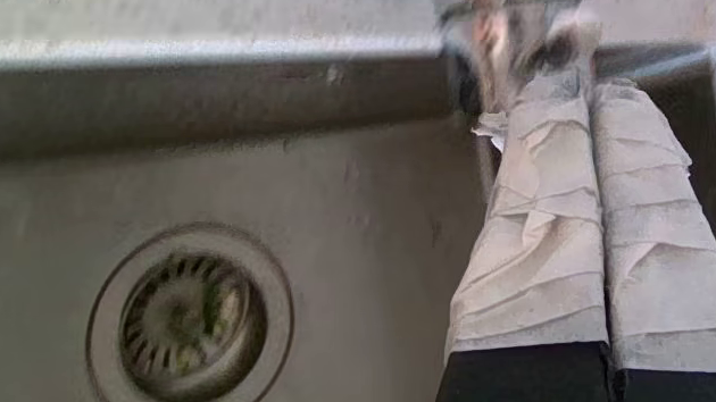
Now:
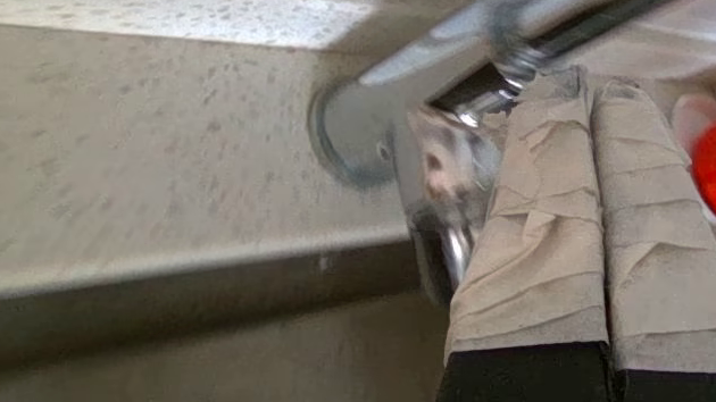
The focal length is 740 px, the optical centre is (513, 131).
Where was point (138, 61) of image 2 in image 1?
out of view
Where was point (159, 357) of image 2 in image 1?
[150, 164]
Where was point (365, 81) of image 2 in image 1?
out of view
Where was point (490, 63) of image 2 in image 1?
out of view
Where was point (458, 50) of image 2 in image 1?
out of view
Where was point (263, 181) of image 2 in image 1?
out of view
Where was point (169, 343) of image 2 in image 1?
[161, 151]
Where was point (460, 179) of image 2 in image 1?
out of view
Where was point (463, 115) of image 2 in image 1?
out of view
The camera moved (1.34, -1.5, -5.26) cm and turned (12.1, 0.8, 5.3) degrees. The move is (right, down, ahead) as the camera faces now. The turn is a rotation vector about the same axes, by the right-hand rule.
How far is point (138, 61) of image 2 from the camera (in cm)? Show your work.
In image 1: out of view, so can't triangulate
Depth: about 25.1 cm
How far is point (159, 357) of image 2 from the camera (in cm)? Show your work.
In image 1: (150, 164)
Lens distortion: small
Without the rotation = (150, 164) rotated by (-12.1, -0.8, -5.3) degrees = (135, 361)
Parallax in x = 135 - 159 = -24 px
Pixels from centre = 135 - 513 = -378 px
Depth = (focal length * move right - pixels from centre * move ahead) / parallax = (740 * 1.34 - (-378) * (-5.26)) / (-24) = (991.6 - 1988.28) / (-24) = -996.68 / (-24) = 41.5 cm
